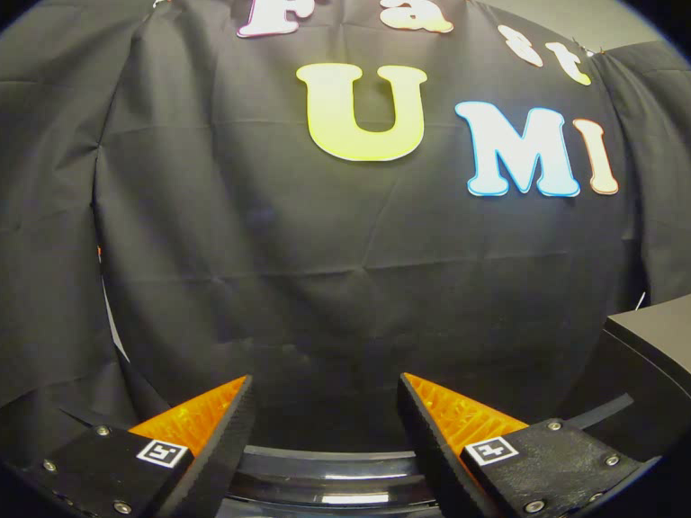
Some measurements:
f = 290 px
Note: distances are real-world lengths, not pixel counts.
- How far are the point at <193, 277> and the point at <473, 103> from each other? Roughly is fine.
- 851mm.
- Between the point at <520, 237> and the point at <507, 445>, which is further from where the shot was taken?
- The point at <520, 237>.
- Need depth of the point at <473, 103> from the camera. Roughly is fine.
- 628mm.
- In the actual world, the point at <520, 237> is how far from the point at <321, 379>? Roughly is fine.
- 663mm.
- how far away is the point at <456, 245> from the camera in this shot
Roughly is fine.
- 688mm.
- depth of the point at <339, 311>
Roughly is fine.
- 670mm.
- Between the point at <456, 245> and the point at <507, 445>, how far is it? Roughly is fine.
- 671mm.
- If I'm looking through this camera, how far away is the point at <321, 379>? Roughly is fine.
- 677mm.
